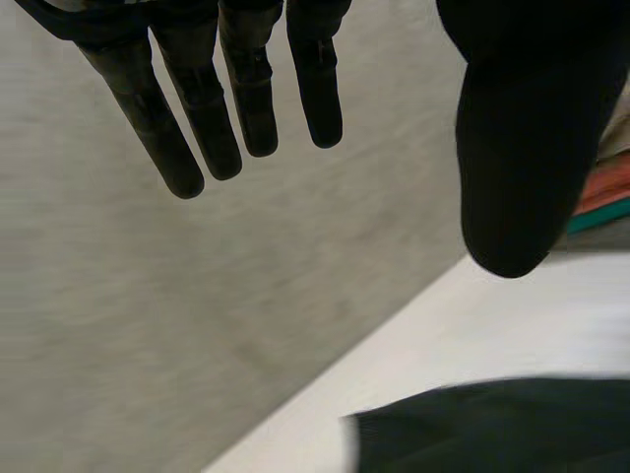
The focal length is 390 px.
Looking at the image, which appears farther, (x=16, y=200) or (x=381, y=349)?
(x=381, y=349)

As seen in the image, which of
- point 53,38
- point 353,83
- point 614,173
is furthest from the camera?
point 353,83

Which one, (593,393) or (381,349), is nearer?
(593,393)

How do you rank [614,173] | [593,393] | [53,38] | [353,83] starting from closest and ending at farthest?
[593,393]
[614,173]
[53,38]
[353,83]

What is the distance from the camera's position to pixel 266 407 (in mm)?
606

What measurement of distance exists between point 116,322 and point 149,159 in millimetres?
247

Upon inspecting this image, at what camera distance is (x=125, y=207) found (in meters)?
0.565

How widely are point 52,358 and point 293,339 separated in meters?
0.339

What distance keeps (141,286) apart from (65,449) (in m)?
0.222

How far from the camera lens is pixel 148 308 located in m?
0.556

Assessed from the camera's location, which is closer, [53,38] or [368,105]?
[53,38]

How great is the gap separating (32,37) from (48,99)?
0.092 meters

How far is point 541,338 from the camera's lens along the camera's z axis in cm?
41.4

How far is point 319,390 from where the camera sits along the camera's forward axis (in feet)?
1.951

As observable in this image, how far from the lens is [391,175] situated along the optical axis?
795mm

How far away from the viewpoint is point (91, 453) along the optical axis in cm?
49.8

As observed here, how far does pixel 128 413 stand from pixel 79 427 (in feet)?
0.190

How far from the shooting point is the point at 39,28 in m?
0.556

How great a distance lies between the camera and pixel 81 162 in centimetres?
54.9

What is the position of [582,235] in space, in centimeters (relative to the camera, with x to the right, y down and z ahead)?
(36.8, -0.7, 53.0)

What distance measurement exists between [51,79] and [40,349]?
377 millimetres

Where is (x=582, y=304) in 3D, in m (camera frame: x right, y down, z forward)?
(0.302, 0.074, 0.434)

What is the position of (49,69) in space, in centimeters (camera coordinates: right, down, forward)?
(-38.3, -24.5, 55.1)
